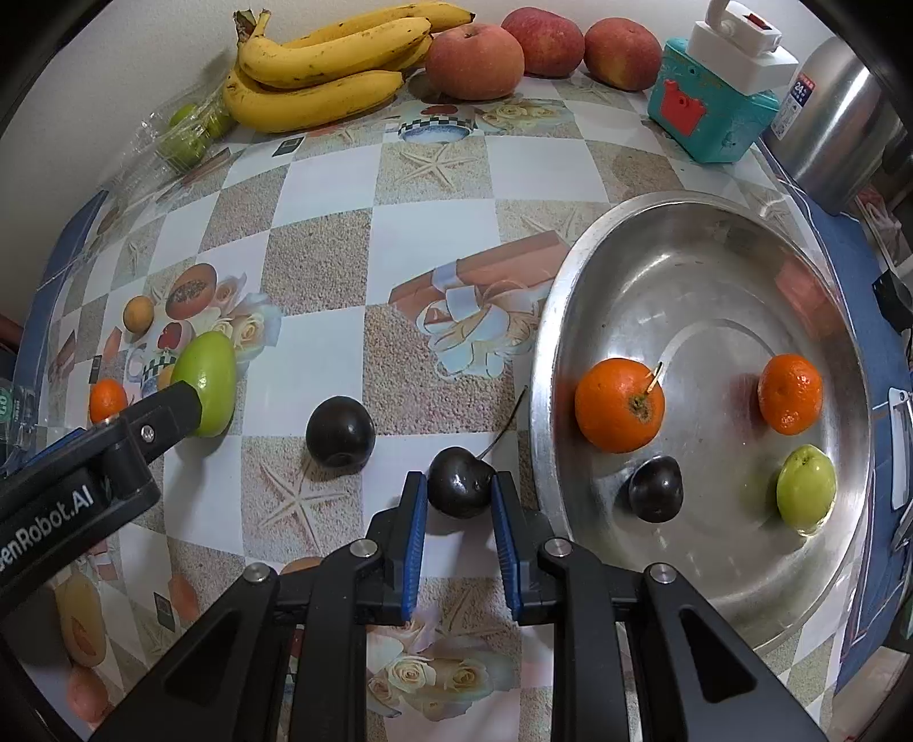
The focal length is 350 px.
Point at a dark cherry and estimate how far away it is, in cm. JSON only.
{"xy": [460, 480], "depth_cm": 12.1}
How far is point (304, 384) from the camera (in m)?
0.15
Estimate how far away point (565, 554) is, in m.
0.07
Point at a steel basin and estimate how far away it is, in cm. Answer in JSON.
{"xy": [714, 297], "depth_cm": 14.7}
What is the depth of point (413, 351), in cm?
15.3
